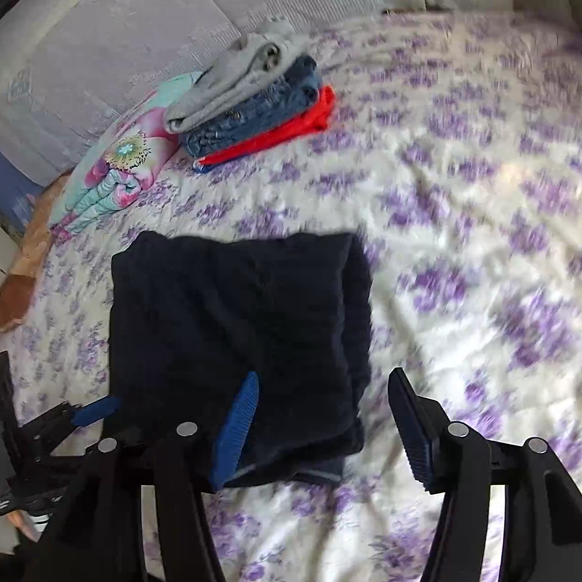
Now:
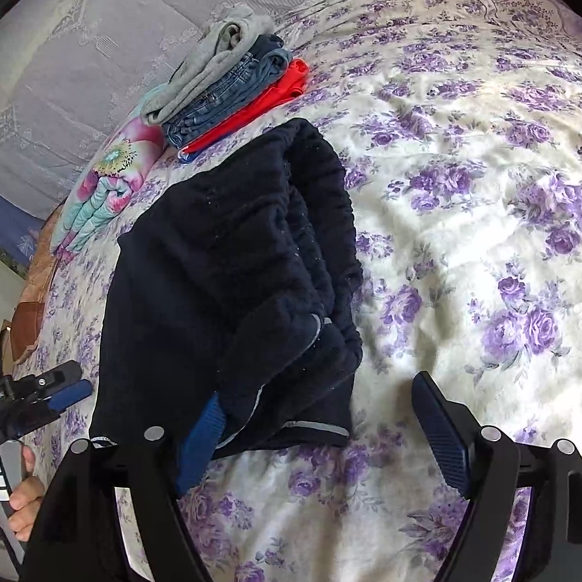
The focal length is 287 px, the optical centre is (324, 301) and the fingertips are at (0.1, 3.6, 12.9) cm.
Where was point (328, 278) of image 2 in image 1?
[349, 379]
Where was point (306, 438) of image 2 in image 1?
[308, 480]
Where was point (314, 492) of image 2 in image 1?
[310, 514]
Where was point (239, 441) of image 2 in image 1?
[252, 478]
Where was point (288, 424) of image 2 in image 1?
[297, 472]
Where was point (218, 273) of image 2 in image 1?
[262, 350]
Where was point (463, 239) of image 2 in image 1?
[448, 346]
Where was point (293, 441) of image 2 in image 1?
[297, 480]
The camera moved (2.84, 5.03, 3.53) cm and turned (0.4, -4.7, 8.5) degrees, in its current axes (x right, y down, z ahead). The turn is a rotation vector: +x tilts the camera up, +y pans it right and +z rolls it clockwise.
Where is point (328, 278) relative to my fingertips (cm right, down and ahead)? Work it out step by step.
Match in image 1: (349, 379)
Lens distortion: small
With the camera's turn undone = (349, 379) rotated by (-0.4, 4.7, -8.5) degrees = (385, 376)
Disparity in y = 376 − 278 = 98 px
Pixels from centre = 376 − 301 = 75 px
Depth = (focal length × move down − pixels from centre × move ahead) ÷ disparity = (287 × 5.03 − 75 × 3.53) ÷ 98 = (1443.61 − 264.75) ÷ 98 = 1178.86 ÷ 98 = 12.0 cm
Right of the camera = (x − centre x) × depth ÷ focal length = (328 − 324) × 12.0 ÷ 287 = 0.2 cm
Down from the camera = (y − centre y) × depth ÷ focal length = (278 − 301) × 12.0 ÷ 287 = -1.0 cm
From the fingertips = (right, down, depth) − fingertips = (0.2, -1.0, 12.0) − (0.1, 3.6, 12.9) = (0.1, -4.6, -0.9) cm
Would closing now pinch that exact spot? no
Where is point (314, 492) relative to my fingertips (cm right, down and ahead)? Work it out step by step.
Match in image 1: (310, 514)
Lens distortion: too large to triangulate
Depth by eye ≈ 11.1 cm
Right of the camera ≈ -0.5 cm
Down from the camera ≈ 8.8 cm
From the fingertips = (right, down, depth) − fingertips = (-0.5, 8.8, 11.1) − (0.1, 3.6, 12.9) = (-0.6, 5.2, -1.8) cm
Would closing now pinch that exact spot? no
